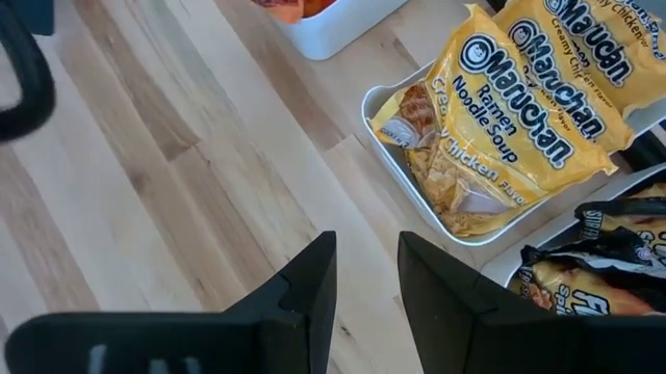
camera-to-spot at (x=491, y=78) distance (inches) = 8.2
the spot at (x=264, y=278) depth (inches) = 12.5
the spot at (x=139, y=19) depth (from camera) (inches) = 14.6
the spot at (x=519, y=305) camera distance (inches) = 2.4
spatial distance the spot at (x=264, y=278) to the spot at (x=491, y=78) (inches) = 9.8
the spot at (x=519, y=305) → the spot at (x=47, y=302) length (inches) = 16.9
